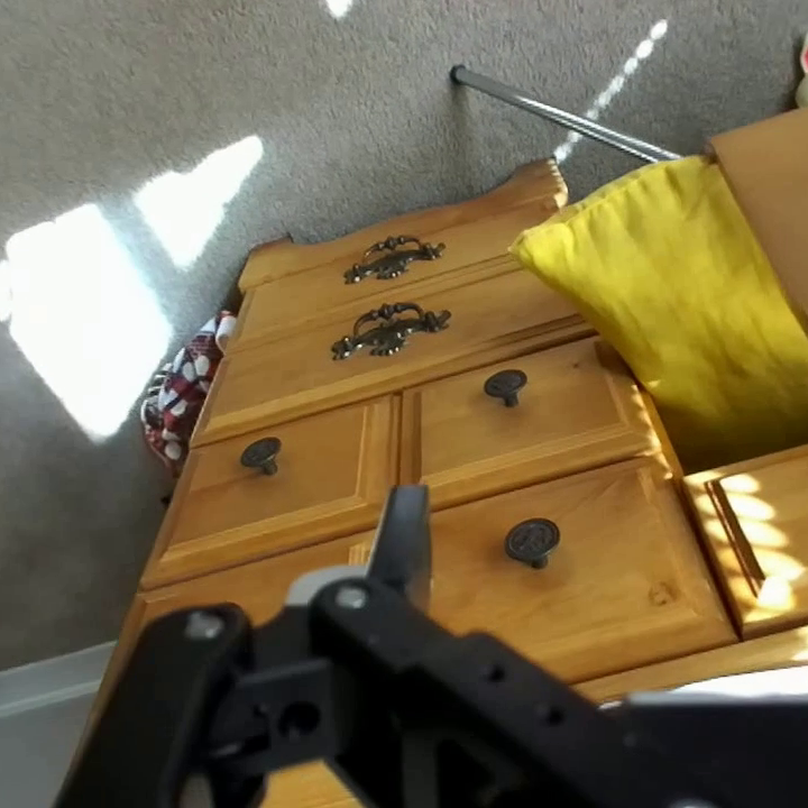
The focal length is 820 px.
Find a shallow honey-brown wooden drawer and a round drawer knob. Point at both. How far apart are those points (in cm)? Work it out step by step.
Shallow honey-brown wooden drawer: at (254, 508), depth ≈ 57.3 cm
Round drawer knob: at (533, 540), depth ≈ 45.2 cm
Difference across the image ≈ 19.0 cm
Depth difference = 57.3 - 45.2 = 12.1 cm
Straight-line distance = sqrt(difference across the image^2 + depth difference^2) = sqrt(19.0^2 + 12.1^2) = 22.5 cm
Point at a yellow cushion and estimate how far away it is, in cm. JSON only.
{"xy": [648, 250], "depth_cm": 53.3}
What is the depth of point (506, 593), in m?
0.444
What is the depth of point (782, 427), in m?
0.578
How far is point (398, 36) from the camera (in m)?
0.880
